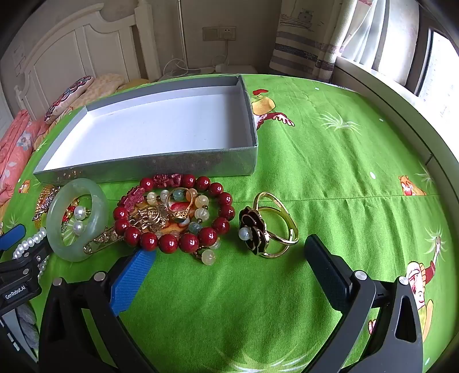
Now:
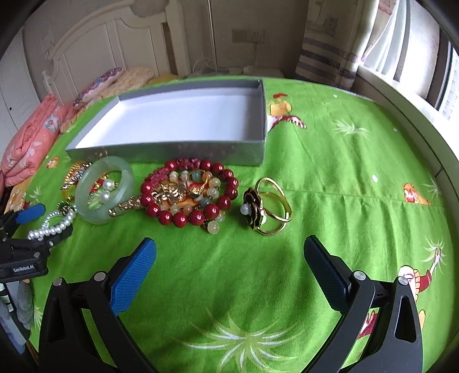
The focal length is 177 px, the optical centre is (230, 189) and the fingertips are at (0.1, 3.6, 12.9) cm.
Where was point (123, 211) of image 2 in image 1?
[100, 245]
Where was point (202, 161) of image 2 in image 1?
[183, 175]
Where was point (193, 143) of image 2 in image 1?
[170, 155]
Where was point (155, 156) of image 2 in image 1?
[128, 174]
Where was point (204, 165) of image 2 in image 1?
[186, 181]
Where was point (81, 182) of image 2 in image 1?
[50, 211]
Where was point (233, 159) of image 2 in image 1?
[220, 170]
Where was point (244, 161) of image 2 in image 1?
[232, 171]
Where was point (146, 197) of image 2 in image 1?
[122, 224]
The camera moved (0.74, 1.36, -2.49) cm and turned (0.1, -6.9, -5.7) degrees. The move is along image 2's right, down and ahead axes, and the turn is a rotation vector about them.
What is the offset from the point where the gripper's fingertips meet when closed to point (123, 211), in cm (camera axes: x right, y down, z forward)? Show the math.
In image 1: (100, 245)
Lens distortion: too large to triangulate
Depth by eye ≈ 13.4 cm
Right of the camera ≈ -9.4 cm
Down from the camera ≈ 1.8 cm
Offset = (right, down, depth) - fingertips = (-9.4, 1.8, 13.4) - (0.1, 3.6, 12.9) = (-9.5, -1.8, 0.5) cm
Between the fingers? no
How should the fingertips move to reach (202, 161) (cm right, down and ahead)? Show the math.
In image 1: (183, 175)
Lens distortion: too large to triangulate
Depth by eye ≈ 16.6 cm
Right of the camera = (x - centre x) × depth / focal length = (202 - 230) × 16.6 / 177 = -2.6 cm
Down from the camera = (y - centre y) × depth / focal length = (161 - 189) × 16.6 / 177 = -2.6 cm
Offset = (right, down, depth) - fingertips = (-2.6, -2.6, 16.6) - (0.1, 3.6, 12.9) = (-2.7, -6.2, 3.7) cm
Between the fingers? no
